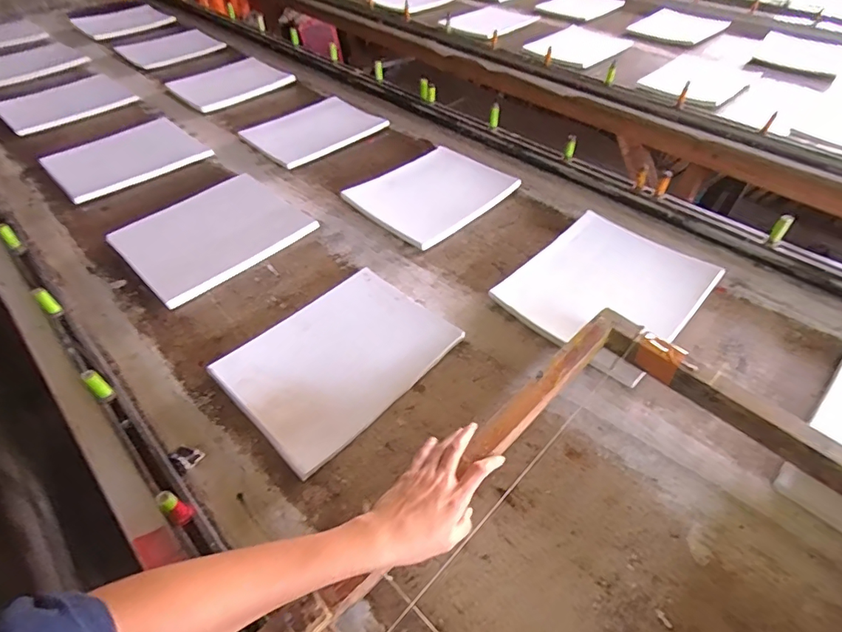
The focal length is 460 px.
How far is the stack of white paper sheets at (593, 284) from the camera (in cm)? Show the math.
Edge pixels: (490, 295), (724, 269)
Actual span ≈ 35.0 cm
Span in the image = √((724 - 490)² + (295 - 269)²) = 235 px
Depth = focal length × actual span / span in the image = 460 × 35.0 / 235 = 68.5 cm
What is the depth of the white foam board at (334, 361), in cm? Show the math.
Edge pixels: (259, 431), (414, 299)
Actual span ≈ 26.9 cm
Span in the image = √((414 - 259)² + (431 - 299)²) = 204 px
Depth = focal length × actual span / span in the image = 460 × 26.9 / 204 = 60.7 cm
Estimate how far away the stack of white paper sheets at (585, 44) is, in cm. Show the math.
Edge pixels: (523, 47), (633, 43)
Actual span ≈ 33.9 cm
Span in the image = √((633 - 523)² + (47 - 43)²) = 110 px
Depth = focal length × actual span / span in the image = 460 × 33.9 / 110 = 141.8 cm
